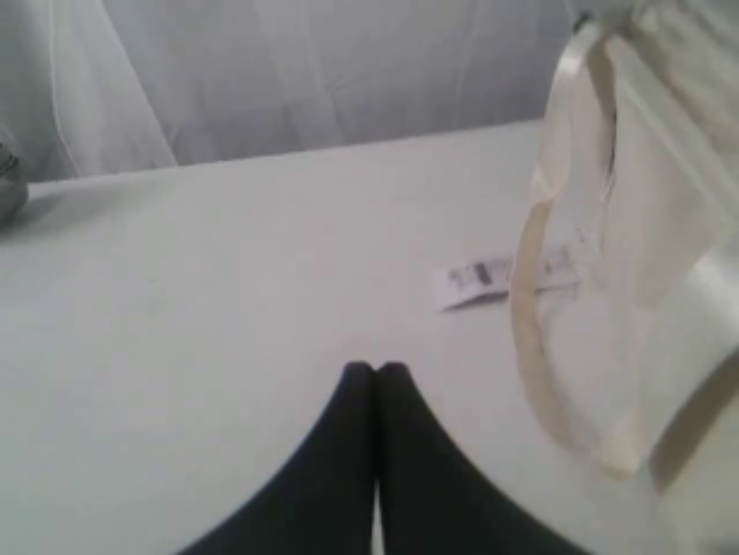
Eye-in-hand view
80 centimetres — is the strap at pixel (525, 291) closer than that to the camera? yes
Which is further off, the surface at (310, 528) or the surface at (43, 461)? the surface at (43, 461)
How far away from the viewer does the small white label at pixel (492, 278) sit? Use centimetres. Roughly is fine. ~42 centimetres
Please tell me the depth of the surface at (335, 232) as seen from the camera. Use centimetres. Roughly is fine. ~53 centimetres
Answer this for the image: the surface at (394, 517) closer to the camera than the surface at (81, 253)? yes
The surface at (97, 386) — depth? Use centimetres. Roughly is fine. ~39 centimetres
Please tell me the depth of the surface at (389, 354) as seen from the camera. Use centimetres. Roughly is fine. ~37 centimetres
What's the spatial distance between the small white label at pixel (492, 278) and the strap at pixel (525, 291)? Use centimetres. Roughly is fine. ~3 centimetres
